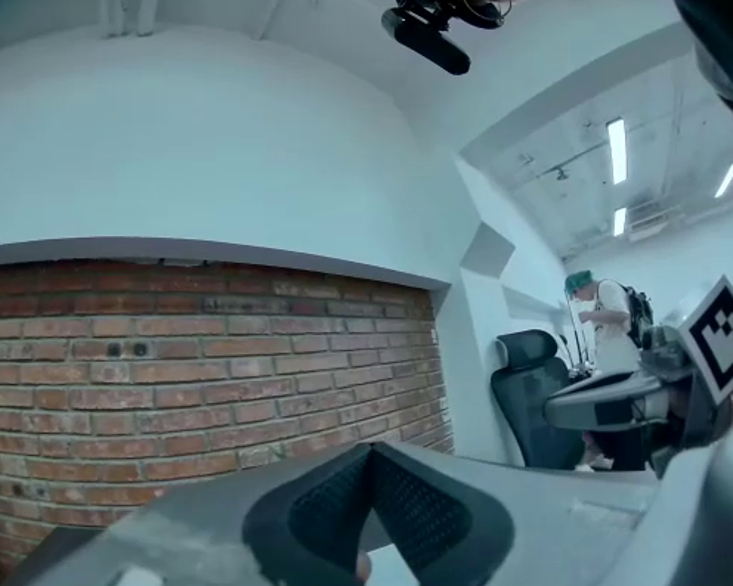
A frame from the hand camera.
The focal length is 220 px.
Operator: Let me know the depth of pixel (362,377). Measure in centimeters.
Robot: Roughly 69 centimeters.
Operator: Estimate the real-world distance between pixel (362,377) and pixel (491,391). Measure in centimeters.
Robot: roughly 52 centimeters
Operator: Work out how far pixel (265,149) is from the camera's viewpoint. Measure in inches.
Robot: I'd say 24 inches.
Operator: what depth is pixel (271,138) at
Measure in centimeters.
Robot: Estimated at 65 centimeters.
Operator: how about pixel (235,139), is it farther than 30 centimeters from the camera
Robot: Yes.
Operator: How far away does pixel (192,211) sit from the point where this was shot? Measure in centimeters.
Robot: Maybe 44 centimeters.
